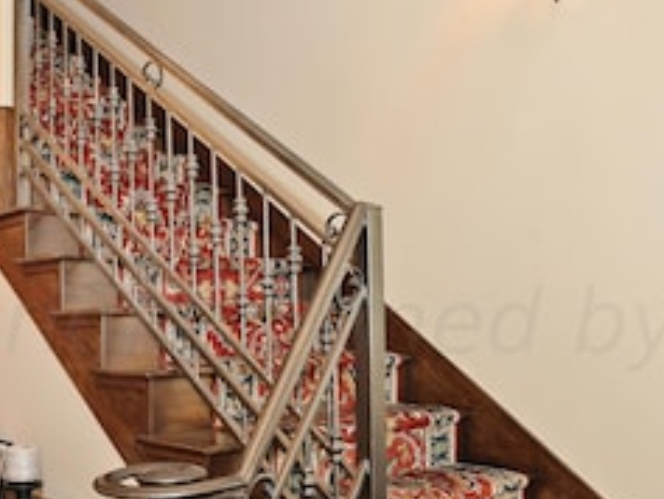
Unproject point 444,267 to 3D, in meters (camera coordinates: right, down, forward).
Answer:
(0.38, 0.08, 3.15)

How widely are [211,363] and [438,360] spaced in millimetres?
1117

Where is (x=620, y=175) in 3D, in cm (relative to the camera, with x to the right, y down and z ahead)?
(86, -21, 279)

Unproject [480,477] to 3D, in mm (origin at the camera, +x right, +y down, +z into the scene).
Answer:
(465, 757, 2757)

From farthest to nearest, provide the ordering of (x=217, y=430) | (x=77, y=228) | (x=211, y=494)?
1. (x=77, y=228)
2. (x=217, y=430)
3. (x=211, y=494)

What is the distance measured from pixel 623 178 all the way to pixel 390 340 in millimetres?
1013

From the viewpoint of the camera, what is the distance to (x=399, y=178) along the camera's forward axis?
129 inches

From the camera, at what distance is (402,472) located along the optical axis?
2.79 meters

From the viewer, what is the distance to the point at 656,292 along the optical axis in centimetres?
271

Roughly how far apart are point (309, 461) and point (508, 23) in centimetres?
172

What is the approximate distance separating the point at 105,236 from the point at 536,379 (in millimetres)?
1558

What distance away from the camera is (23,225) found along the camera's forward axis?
2.97m

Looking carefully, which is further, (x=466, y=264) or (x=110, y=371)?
(x=466, y=264)

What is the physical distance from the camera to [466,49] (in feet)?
10.2

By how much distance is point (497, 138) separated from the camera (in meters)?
3.04

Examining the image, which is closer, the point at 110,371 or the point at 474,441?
the point at 110,371

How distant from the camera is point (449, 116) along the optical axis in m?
3.16

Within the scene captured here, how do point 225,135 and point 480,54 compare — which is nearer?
point 480,54

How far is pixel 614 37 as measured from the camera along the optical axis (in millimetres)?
2818

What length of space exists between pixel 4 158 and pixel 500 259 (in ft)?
6.31

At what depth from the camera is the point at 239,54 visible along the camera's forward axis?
3834 mm

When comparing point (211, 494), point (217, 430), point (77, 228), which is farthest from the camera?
point (77, 228)

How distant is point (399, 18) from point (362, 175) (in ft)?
1.95
